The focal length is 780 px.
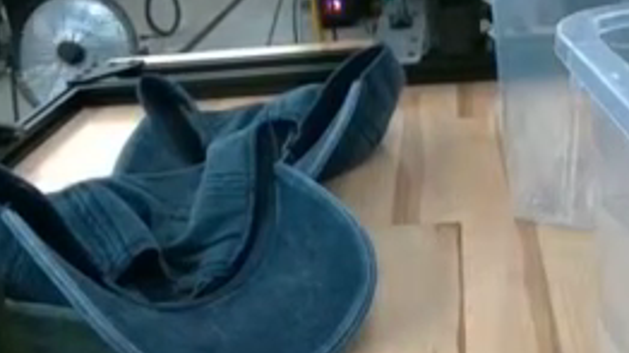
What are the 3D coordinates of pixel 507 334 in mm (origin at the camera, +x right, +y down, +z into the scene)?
(70, 57, 273)

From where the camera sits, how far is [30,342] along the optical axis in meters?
0.22

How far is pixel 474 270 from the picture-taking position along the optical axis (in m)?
0.31

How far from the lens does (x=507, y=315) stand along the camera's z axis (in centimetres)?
28.2

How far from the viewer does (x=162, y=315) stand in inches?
8.66

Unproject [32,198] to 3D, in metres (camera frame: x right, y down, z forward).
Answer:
(-0.084, 0.007, 0.239)

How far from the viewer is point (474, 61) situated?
476 millimetres

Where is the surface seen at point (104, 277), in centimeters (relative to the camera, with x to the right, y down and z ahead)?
(-6.2, 3.0, 23.4)

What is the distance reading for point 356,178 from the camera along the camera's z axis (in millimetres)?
384

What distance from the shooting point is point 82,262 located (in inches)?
9.28

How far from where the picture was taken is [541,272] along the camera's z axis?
0.30 m

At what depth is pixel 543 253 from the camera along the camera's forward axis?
1.020 feet

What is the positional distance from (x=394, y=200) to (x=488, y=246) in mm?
56
